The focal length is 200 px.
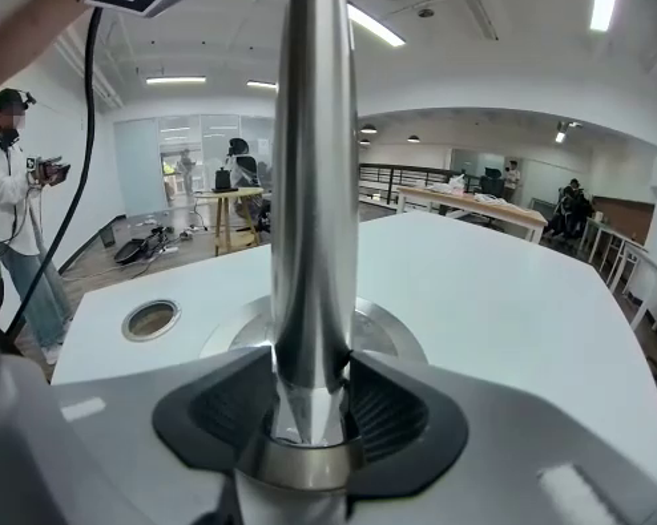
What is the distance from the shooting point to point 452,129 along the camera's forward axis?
421.8cm

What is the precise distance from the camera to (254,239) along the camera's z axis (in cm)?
186.0

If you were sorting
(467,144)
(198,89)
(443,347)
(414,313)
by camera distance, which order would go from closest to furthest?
(443,347) → (414,313) → (198,89) → (467,144)

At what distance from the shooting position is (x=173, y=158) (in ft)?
11.994

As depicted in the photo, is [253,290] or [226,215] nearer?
[253,290]

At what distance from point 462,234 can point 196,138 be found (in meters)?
5.759

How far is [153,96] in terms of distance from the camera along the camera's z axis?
2.710m

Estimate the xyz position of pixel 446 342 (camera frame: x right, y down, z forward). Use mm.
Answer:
(121, 82, 184)

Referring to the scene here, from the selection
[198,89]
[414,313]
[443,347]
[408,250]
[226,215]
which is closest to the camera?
[443,347]

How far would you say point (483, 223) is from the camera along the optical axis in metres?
3.570

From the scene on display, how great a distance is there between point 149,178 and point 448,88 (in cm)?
654.1

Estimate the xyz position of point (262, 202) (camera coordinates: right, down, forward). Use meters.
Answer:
(-0.743, -0.679, 2.119)

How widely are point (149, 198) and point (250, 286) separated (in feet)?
18.263

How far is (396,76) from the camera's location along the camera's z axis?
3.021 meters

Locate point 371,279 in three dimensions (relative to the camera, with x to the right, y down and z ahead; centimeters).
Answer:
(6.2, 2.5, 28.1)

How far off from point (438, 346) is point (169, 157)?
19.020ft

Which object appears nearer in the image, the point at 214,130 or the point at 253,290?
the point at 253,290

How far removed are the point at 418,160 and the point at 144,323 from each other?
21.482 ft

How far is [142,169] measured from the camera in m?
3.259

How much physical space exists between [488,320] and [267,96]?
6.580m

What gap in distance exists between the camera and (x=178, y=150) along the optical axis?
3661 millimetres

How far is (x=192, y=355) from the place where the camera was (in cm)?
14.9

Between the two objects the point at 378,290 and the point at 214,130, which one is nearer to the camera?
the point at 378,290
